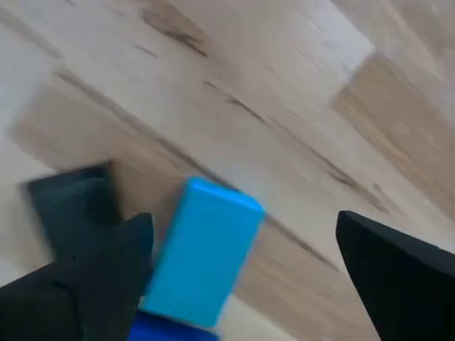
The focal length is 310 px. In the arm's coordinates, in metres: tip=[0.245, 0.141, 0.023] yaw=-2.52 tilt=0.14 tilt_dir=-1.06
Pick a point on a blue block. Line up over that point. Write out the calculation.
Blue block: at (201, 251)
Spot straight below the gripper: (246, 202)
Gap right in the image: about -0.020 m
Gap up in the image: about -0.021 m
Image right, in the arm's axes = (cos(yaw), sin(yaw)) = (cos(-2.52), sin(-2.52)) = (-0.813, -0.582)
Image up, in the arm's axes = (-sin(yaw), cos(yaw)) = (0.582, -0.813)
Move = gap right * image right + gap up * image up = -0.020 * (-0.813, -0.582) + (-0.021) * (0.582, -0.813) = (0.004, 0.029) m
Target = tip + move = (0.245, 0.141) + (0.004, 0.029) = (0.249, 0.170) m
Distance to move = sqrt(0.004^2 + 0.029^2) = 0.029 m
Lined up to begin with (within 0.02 m)? 0.029 >= 0.02, so no
